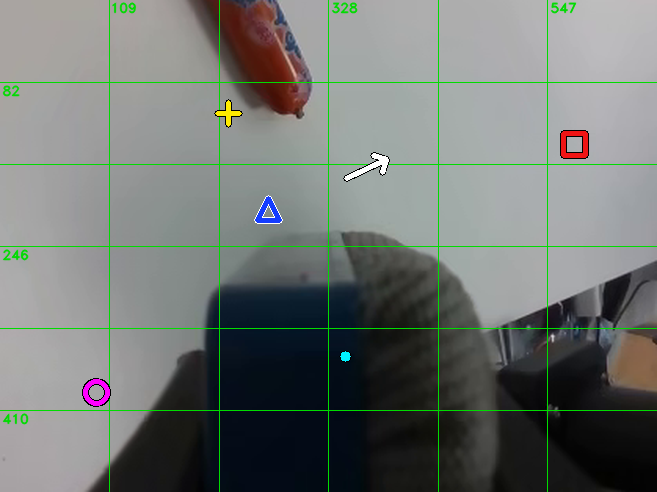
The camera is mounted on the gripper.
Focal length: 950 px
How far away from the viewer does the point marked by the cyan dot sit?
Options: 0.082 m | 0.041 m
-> 0.082 m
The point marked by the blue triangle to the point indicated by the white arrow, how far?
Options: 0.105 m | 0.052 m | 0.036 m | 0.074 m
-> 0.105 m
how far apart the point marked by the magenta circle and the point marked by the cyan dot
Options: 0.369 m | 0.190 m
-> 0.369 m
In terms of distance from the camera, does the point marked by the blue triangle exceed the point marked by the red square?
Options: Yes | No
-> No
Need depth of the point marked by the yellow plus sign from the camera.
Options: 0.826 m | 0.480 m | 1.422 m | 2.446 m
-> 0.480 m
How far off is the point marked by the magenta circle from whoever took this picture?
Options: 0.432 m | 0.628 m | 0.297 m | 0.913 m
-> 0.432 m
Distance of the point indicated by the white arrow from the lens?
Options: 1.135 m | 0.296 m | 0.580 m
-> 0.580 m
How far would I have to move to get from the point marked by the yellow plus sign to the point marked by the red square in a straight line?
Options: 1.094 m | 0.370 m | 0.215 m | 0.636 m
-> 0.370 m
